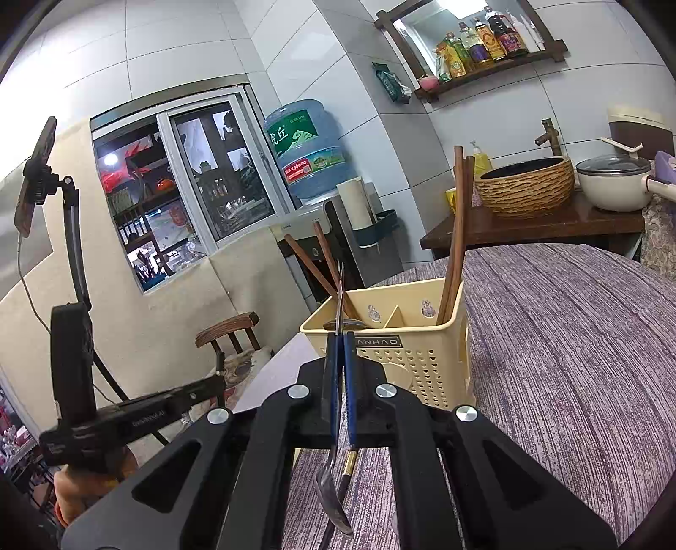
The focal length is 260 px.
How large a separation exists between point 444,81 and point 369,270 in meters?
0.86

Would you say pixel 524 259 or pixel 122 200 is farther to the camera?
pixel 122 200

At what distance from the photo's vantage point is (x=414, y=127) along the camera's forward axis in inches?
36.31

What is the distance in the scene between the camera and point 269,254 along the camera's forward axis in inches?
41.90

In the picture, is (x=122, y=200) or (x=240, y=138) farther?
(x=240, y=138)

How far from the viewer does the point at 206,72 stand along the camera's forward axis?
83.5 centimetres

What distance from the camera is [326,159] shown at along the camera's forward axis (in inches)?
34.50

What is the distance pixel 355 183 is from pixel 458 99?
671mm

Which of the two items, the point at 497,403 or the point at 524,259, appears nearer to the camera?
the point at 497,403

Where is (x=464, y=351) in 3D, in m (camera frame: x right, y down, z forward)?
(0.103, 0.064, 0.190)

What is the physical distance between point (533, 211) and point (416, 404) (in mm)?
772

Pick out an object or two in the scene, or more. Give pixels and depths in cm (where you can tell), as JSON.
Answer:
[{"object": "pot", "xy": [613, 182]}, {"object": "gold band", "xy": [349, 463]}, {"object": "woven basin", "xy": [523, 186], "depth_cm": 55.4}, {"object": "metal spoon", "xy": [333, 496]}, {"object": "phone stand", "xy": [38, 177]}, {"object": "basket", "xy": [422, 342], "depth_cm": 16.7}]

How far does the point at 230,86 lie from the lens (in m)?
0.93

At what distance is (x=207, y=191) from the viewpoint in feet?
3.15

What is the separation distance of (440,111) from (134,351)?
1.60 meters

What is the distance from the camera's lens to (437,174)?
3.276ft

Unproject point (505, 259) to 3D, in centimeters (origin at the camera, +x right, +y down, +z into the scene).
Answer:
(36.0, -2.9, 48.0)

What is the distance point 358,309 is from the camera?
272 mm
